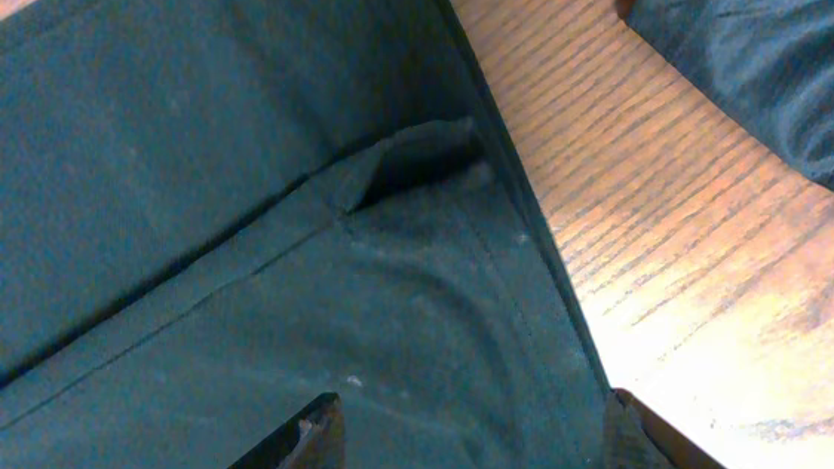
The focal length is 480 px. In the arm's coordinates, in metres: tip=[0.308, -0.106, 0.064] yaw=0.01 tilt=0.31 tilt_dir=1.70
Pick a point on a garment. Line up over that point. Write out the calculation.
Garment: at (819, 63)
Spot straight below the gripper: (479, 328)
Gap right in the picture ~ 0.095 m
Gap up in the picture ~ 0.084 m
Picture right, in the arm's axes = (cos(yaw), sin(yaw)) = (cos(0.01), sin(0.01)) = (1.000, 0.010)
Picture up, in the arm's axes = (-sin(yaw), cos(yaw)) = (-0.010, 1.000)
Move = gap right * picture right + gap up * picture up = 0.095 * (1.000, 0.010) + 0.084 * (-0.010, 1.000) = (0.094, 0.085) m
Goal = tip + move = (0.308, -0.106) + (0.094, 0.085) = (0.402, -0.021) m
Distance to move = sqrt(0.094**2 + 0.085**2) = 0.127 m
Already lined up (within 0.02 m)? 0.127 >= 0.02, so no
